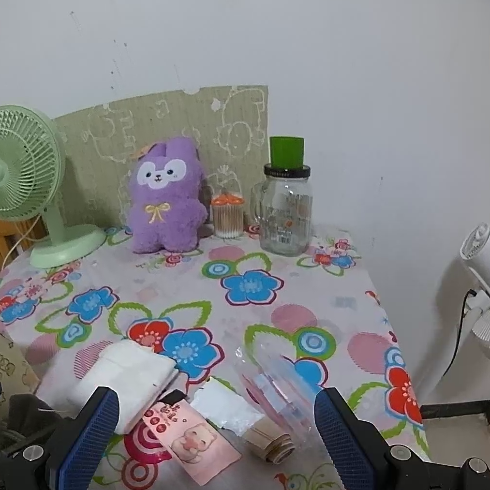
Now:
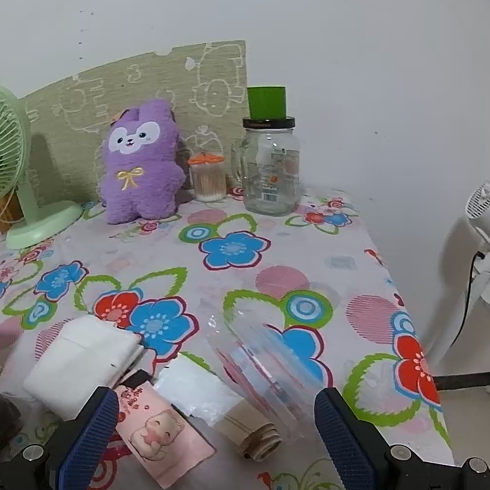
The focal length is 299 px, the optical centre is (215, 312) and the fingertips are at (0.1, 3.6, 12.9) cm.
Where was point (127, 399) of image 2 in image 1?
[166, 414]
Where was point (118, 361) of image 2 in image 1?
[158, 381]
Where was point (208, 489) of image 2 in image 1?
[236, 486]
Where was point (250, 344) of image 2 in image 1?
[270, 372]
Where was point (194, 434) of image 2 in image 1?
[224, 442]
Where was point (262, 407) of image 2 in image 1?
[280, 422]
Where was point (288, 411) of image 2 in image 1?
[300, 425]
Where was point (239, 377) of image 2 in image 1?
[261, 398]
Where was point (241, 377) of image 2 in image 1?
[262, 398]
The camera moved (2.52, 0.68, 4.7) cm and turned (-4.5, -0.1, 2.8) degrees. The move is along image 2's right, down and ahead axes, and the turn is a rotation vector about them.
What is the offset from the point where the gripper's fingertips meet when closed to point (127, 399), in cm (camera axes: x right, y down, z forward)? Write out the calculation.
Same point in image 1: (166, 414)
Lens distortion: too large to triangulate
Depth: about 19.6 cm
Right of the camera: about -6.2 cm
Down from the camera: about 6.1 cm
Offset = (right, down, depth) - fingertips = (-6.2, 6.1, 19.6) - (0.1, 3.6, 12.9) = (-6.3, 2.5, 6.7) cm
Between the fingers? no
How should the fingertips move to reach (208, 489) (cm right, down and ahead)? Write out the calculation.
Same point in image 1: (236, 486)
Lens distortion: too large to triangulate
Depth: about 15.2 cm
Right of the camera: about -0.4 cm
Down from the camera: about 10.3 cm
Offset = (right, down, depth) - fingertips = (-0.4, 10.3, 15.2) - (0.1, 3.6, 12.9) = (-0.5, 6.7, 2.3) cm
Between the fingers? no
